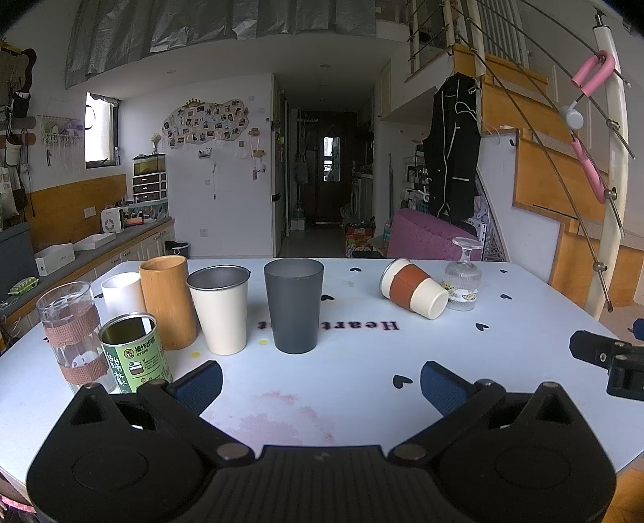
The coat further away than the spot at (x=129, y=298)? Yes.
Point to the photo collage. (x=205, y=122)
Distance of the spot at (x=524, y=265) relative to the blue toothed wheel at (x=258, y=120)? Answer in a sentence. I can't spot any blue toothed wheel.
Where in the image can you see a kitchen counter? (x=101, y=249)
